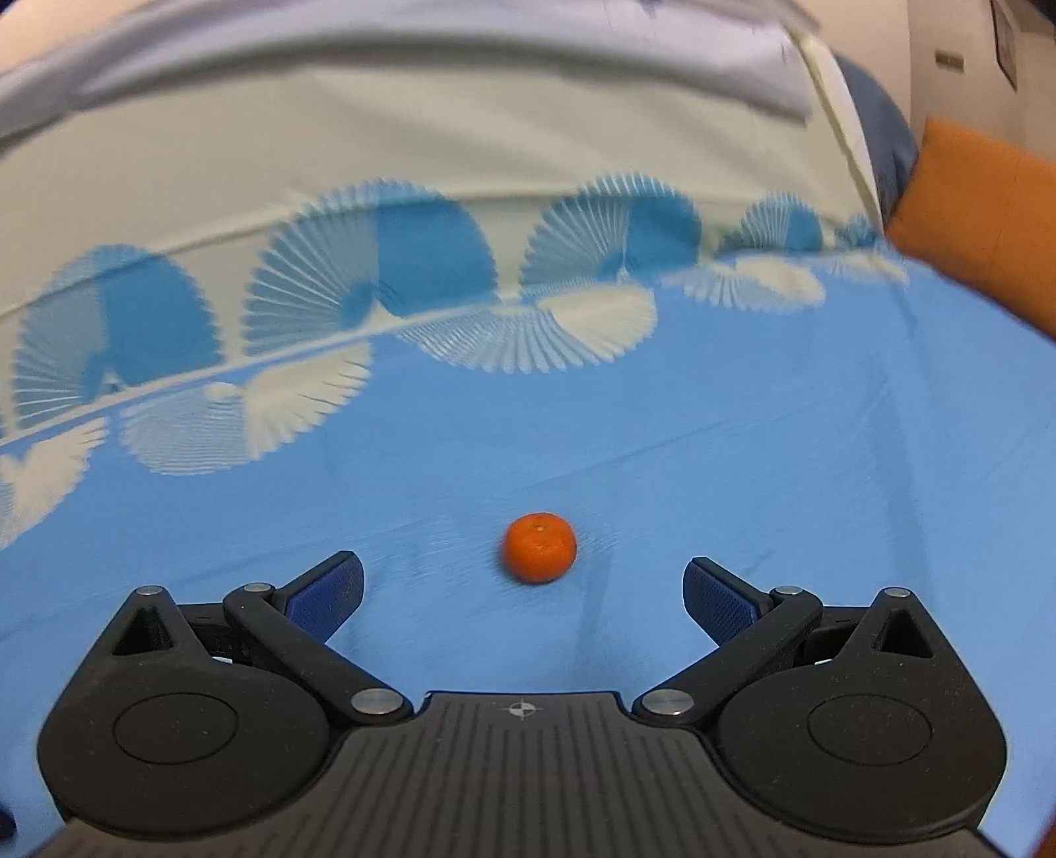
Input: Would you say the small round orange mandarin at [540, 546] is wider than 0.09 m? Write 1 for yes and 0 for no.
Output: 0
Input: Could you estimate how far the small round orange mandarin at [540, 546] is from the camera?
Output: 0.231 m.
